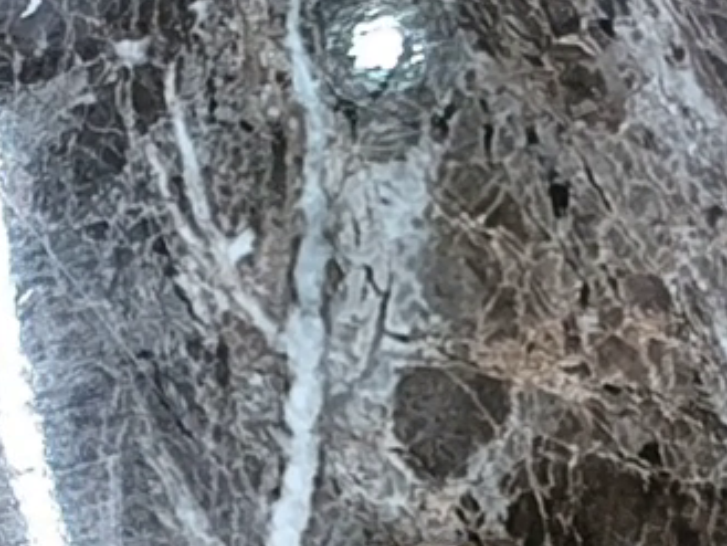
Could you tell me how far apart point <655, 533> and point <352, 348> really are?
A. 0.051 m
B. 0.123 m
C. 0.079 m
A.

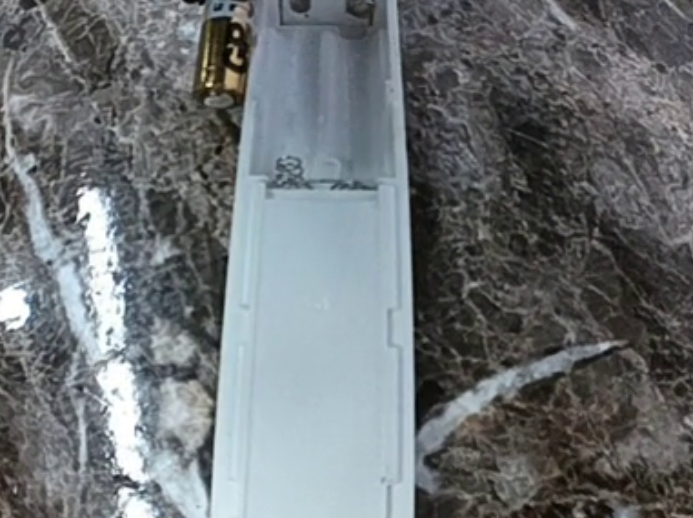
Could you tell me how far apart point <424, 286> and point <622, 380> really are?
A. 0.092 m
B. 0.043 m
B.

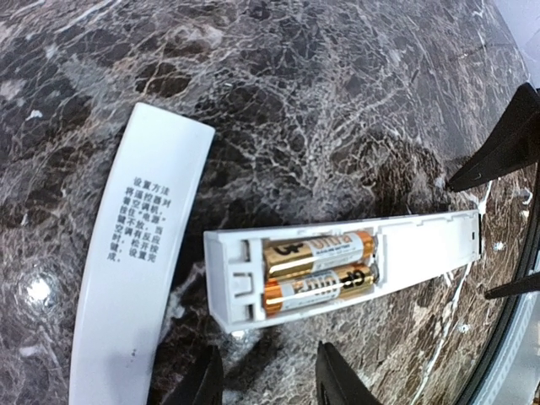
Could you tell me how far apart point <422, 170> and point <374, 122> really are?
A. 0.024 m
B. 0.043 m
B.

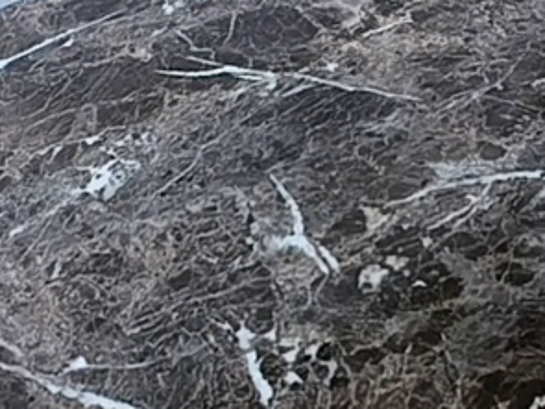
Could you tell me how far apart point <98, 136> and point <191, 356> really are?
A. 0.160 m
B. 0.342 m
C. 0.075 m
A.

